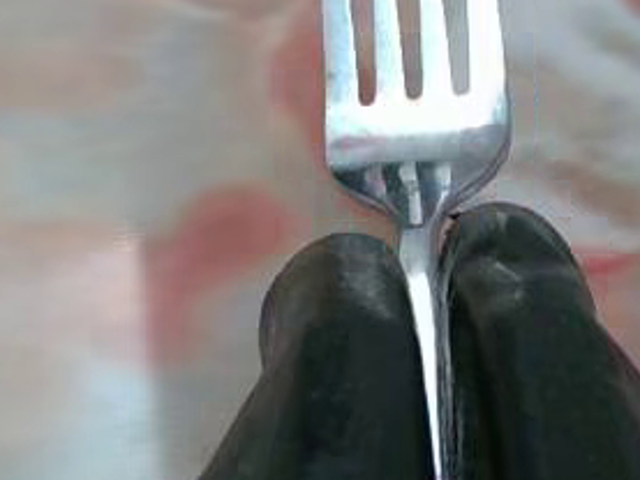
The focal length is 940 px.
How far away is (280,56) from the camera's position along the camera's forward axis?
19.8 centimetres

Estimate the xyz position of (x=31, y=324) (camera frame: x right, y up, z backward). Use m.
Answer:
(-0.045, -0.014, -0.149)

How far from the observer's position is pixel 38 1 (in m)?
0.20

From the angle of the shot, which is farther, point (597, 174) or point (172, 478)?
point (597, 174)

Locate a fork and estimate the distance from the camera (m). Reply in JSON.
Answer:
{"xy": [419, 130], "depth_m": 0.119}

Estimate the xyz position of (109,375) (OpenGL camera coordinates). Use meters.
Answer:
(-0.032, -0.021, -0.144)

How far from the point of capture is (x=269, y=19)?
0.673 ft

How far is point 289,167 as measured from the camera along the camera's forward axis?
0.18 meters

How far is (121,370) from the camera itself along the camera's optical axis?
0.476 feet

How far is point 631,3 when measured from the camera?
9.29 inches

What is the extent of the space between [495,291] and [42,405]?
8.4 cm

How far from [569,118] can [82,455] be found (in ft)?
0.41

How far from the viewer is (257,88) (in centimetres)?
19.1

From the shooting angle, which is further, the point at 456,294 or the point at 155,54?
the point at 155,54

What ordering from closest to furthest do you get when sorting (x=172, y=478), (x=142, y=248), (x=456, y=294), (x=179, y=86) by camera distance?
(x=456, y=294)
(x=172, y=478)
(x=142, y=248)
(x=179, y=86)

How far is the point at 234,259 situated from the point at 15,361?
0.04 meters

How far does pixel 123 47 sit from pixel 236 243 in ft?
0.18

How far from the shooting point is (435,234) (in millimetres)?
113
